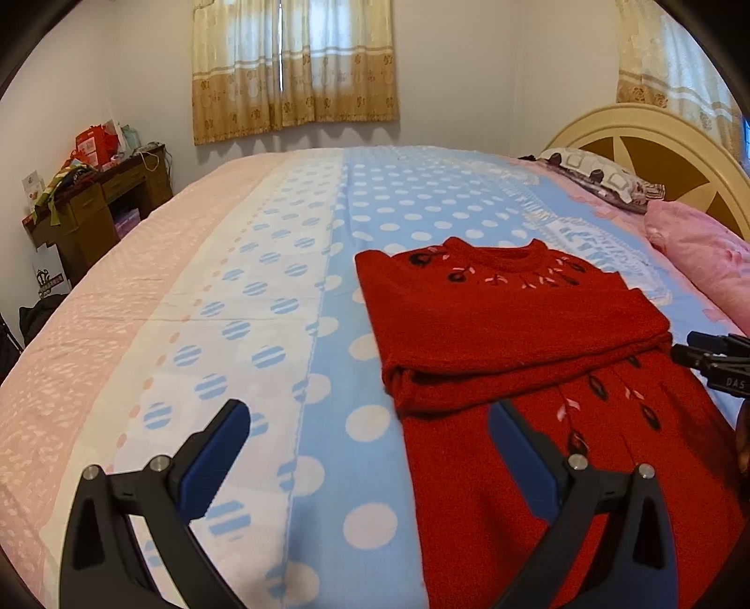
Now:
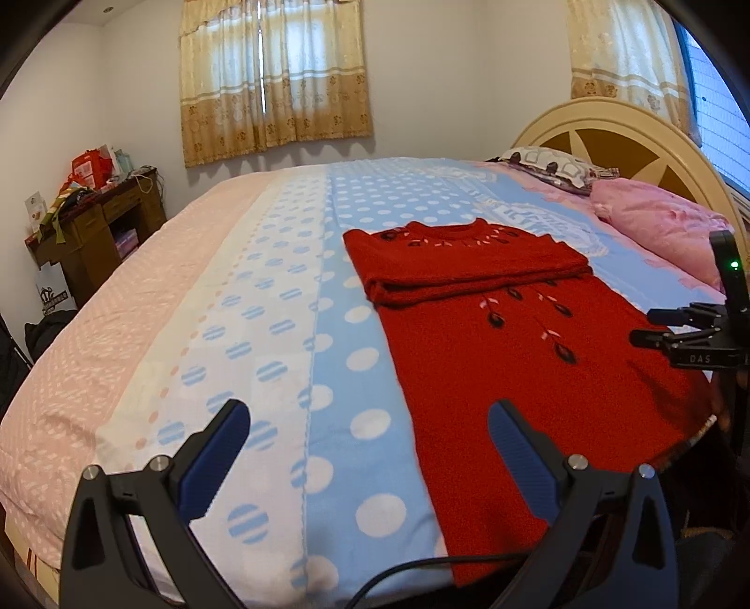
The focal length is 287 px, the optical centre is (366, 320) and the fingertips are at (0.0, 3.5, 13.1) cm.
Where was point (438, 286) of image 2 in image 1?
[496, 376]
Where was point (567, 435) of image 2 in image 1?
out of view
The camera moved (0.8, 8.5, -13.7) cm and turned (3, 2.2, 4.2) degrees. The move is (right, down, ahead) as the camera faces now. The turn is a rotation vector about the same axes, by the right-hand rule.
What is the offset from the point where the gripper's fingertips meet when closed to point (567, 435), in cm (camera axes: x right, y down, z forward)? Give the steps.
In image 1: out of view, so can't triangulate
Depth by eye ~ 16.5 cm
Right of the camera ~ 15.3 cm
Down from the camera ~ 8.8 cm
Offset = (right, down, depth) - fingertips = (15.3, 8.8, 16.5) - (0.0, 3.5, 13.1) = (15.3, 5.3, 3.4) cm
Between the fingers? no
